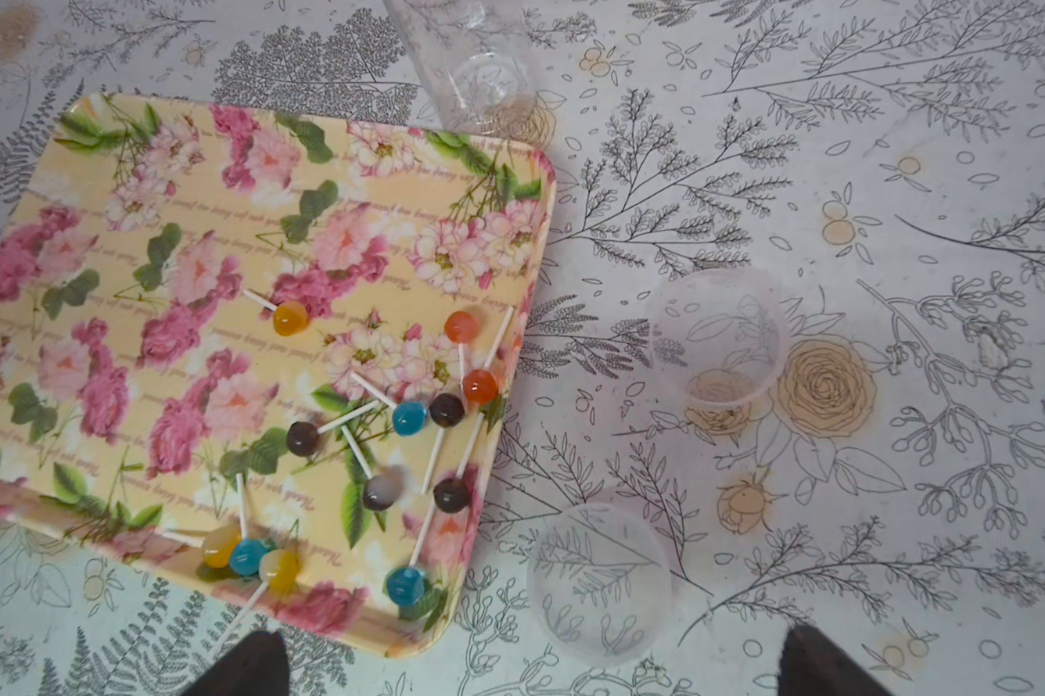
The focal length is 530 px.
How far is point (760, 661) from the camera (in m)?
0.196
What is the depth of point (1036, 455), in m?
0.198
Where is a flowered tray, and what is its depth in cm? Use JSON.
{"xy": [123, 385], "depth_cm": 26.7}
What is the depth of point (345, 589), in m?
0.225
